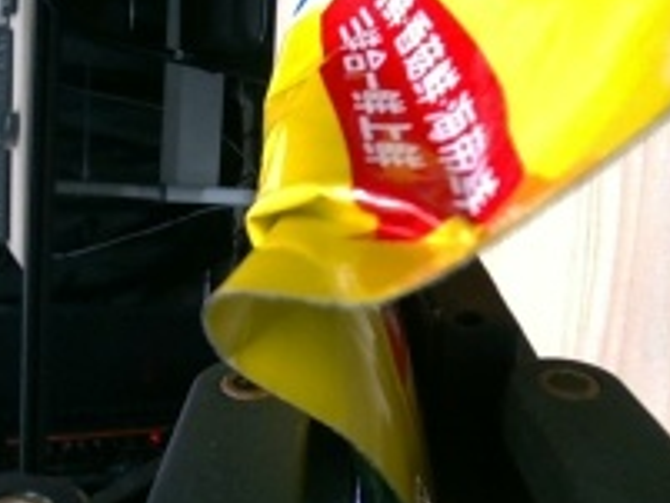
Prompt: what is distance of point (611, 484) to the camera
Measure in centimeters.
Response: 6.2

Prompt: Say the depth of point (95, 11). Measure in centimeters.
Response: 114.8

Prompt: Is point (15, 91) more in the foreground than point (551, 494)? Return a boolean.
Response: False

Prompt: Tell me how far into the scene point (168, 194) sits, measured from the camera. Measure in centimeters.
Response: 171.6

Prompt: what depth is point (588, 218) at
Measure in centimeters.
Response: 29.1

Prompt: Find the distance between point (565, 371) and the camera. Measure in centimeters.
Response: 8.0

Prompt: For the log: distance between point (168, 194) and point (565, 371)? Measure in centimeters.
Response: 169.5

